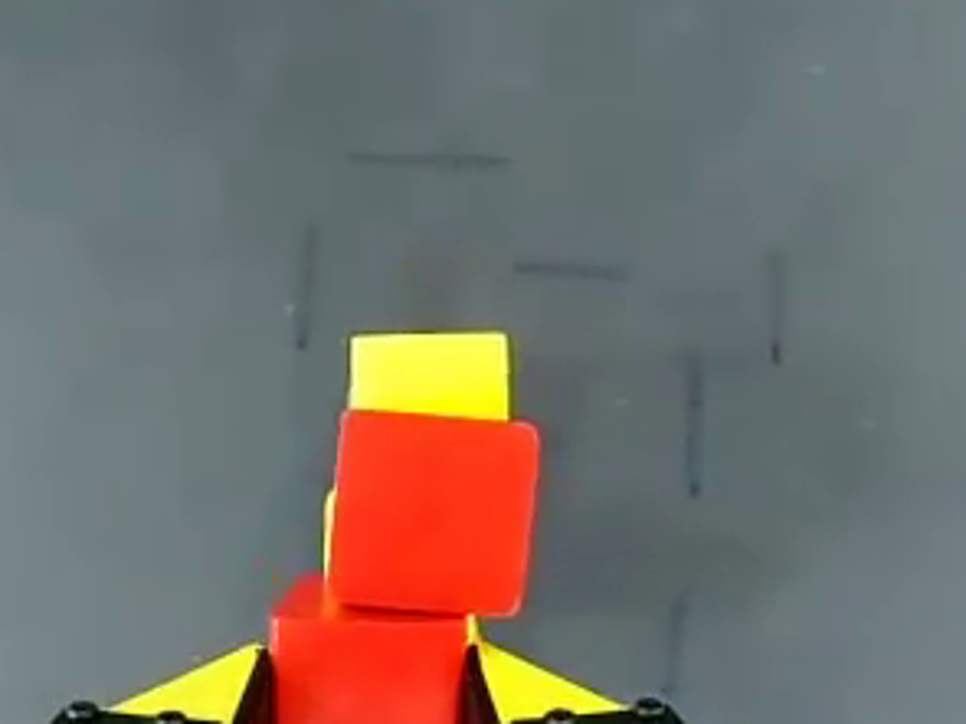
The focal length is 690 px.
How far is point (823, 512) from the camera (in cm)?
20.7
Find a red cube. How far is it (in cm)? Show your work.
Position in the image: (430, 489)
Opposite edges: (335, 506), (531, 521)
Size in pixels = sqrt((531 - 335)^2 + (521 - 506)^2) = 197 px
Actual size ≈ 2.9 cm
Depth = focal length * actual size / size in pixels = 690 * 2.9 / 197 = 10.2 cm
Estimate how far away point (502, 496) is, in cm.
10.0
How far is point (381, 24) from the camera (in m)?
0.227
